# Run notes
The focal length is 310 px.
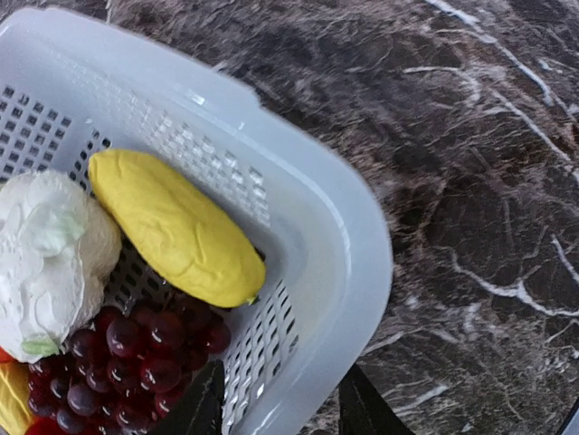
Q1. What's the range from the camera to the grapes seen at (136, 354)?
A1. 125 mm

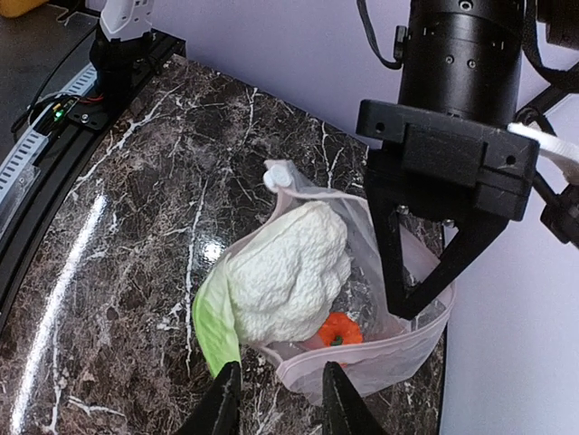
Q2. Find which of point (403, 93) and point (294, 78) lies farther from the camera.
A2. Point (294, 78)

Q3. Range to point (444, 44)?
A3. 98 mm

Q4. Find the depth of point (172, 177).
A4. 441 mm

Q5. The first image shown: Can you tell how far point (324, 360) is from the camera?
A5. 74 mm

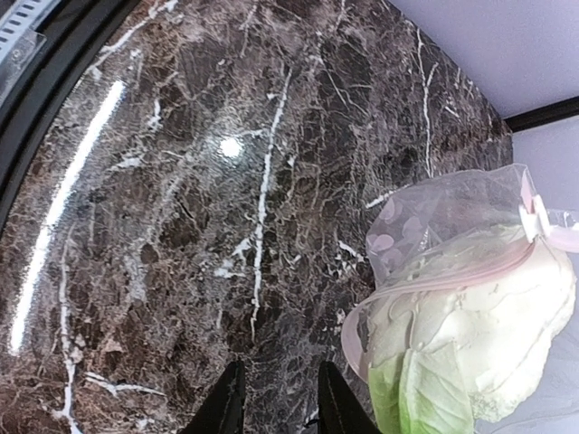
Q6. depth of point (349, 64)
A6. 351 mm

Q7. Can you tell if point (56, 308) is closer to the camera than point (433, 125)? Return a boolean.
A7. True

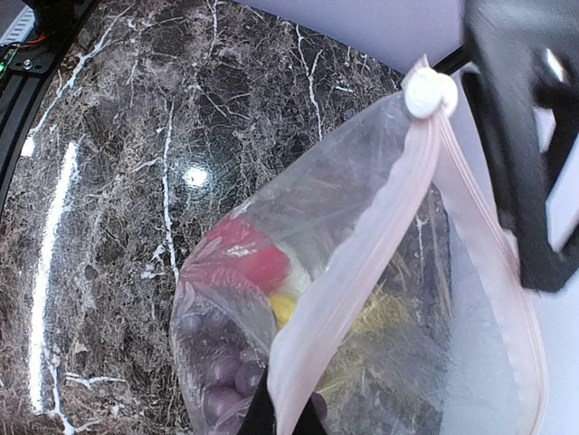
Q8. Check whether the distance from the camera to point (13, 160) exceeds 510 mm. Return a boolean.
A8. False

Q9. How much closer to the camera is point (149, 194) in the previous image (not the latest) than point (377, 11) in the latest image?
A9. 263 mm

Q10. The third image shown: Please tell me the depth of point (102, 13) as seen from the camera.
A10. 225 mm

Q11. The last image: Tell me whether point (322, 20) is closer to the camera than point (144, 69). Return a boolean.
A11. False

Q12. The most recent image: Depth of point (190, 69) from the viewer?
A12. 401 mm

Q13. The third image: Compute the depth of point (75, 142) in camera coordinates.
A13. 215 mm

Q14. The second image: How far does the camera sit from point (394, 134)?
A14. 95 mm

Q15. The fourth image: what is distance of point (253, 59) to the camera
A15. 453 mm

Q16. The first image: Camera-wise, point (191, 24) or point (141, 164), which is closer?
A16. Point (141, 164)

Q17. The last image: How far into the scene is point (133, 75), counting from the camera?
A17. 363 mm

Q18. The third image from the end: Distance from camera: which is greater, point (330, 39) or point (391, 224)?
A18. Point (330, 39)

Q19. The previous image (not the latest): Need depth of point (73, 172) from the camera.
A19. 214 mm

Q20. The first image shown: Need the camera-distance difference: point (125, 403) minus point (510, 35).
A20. -49 mm

